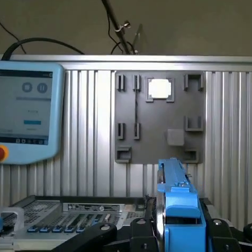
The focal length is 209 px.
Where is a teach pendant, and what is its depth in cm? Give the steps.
Pixel: (20, 112)
Endpoints: (26, 62), (26, 164)
Apparent size = 164 - 62 = 102 px
Physical size: about 22.5 cm
Distance = focal length * physical size / apparent size = 209 * 22.5 / 102 = 46.1 cm
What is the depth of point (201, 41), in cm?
133.8
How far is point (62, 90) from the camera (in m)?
0.466
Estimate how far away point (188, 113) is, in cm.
48.2
